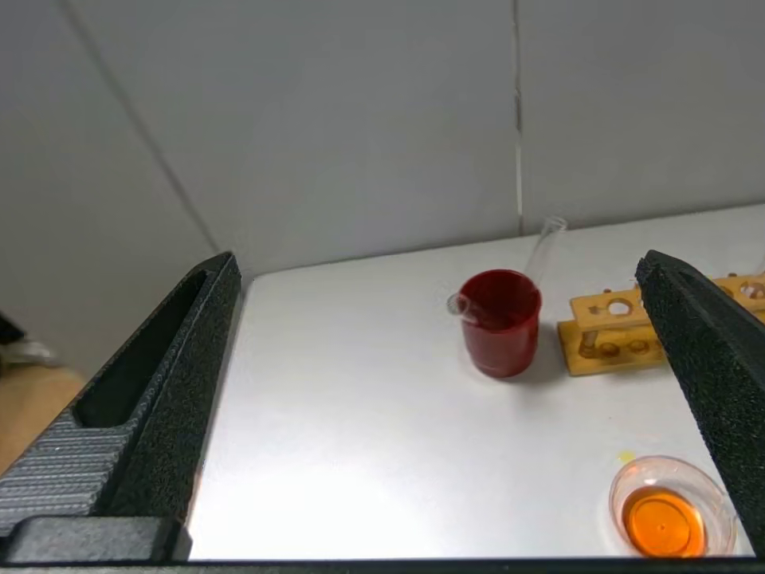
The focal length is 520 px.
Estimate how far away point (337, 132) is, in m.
0.576
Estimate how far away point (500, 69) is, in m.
0.525
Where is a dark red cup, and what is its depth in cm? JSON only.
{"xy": [504, 301], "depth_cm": 55.3}
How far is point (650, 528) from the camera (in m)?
0.423
